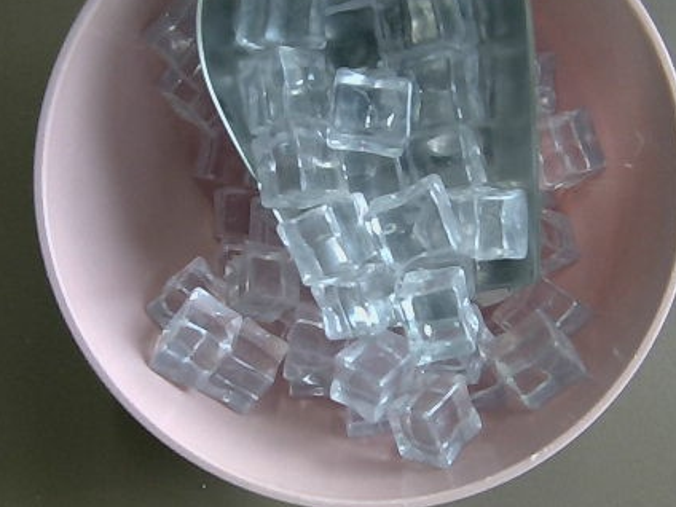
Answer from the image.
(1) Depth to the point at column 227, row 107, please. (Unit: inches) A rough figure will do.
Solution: That's 9 in.
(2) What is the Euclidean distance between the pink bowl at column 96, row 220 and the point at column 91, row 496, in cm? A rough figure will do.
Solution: Around 14 cm.
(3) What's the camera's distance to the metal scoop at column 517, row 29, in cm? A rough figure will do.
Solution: 23 cm or so.
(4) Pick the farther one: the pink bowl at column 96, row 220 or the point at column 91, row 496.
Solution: the point at column 91, row 496
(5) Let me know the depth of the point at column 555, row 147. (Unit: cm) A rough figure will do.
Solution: Somewhere near 27 cm.
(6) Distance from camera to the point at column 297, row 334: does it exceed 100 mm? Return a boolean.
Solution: True
